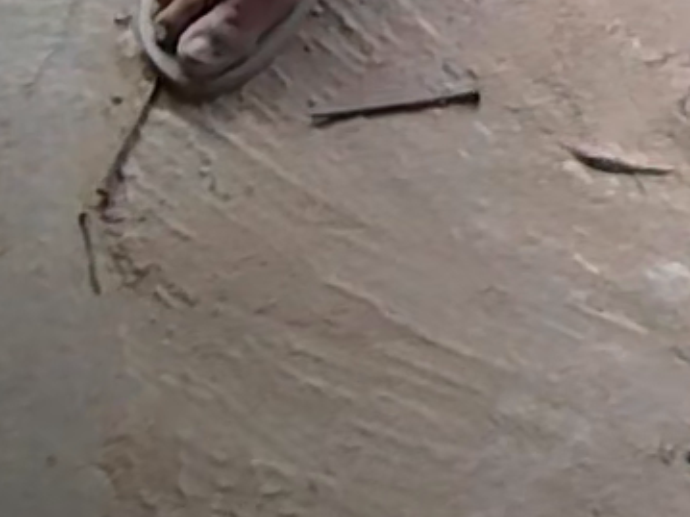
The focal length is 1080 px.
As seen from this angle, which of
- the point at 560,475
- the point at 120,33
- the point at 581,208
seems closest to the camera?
the point at 560,475

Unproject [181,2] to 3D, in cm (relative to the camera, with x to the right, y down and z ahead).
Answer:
(-9.4, -14.8, 63.7)

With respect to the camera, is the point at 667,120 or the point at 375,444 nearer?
the point at 375,444

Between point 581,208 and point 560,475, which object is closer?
point 560,475

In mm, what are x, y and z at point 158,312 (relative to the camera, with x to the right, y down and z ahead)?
(-101, 29, 595)

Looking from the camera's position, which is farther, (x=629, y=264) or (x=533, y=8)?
(x=533, y=8)

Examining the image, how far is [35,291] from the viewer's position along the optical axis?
606 mm

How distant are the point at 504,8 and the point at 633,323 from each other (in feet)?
0.71

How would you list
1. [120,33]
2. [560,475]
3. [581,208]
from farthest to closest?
1. [120,33]
2. [581,208]
3. [560,475]

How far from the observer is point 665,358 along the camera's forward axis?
1.832 feet

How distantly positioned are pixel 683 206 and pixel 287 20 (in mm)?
258

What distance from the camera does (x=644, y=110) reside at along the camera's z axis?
0.62m

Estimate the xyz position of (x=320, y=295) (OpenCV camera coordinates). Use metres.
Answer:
(-0.013, 0.020, 0.591)

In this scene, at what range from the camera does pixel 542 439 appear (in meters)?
0.55

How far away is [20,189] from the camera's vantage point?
2.070 ft

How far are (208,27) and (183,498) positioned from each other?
10.43 inches

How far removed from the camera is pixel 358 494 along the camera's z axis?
0.55 meters

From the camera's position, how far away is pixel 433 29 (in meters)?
0.65

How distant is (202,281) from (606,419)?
0.755ft

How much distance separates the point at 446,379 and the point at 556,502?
0.09m

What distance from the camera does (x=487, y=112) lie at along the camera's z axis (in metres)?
0.63

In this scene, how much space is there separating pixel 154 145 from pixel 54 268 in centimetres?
9.0

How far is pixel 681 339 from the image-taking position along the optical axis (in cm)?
56.0
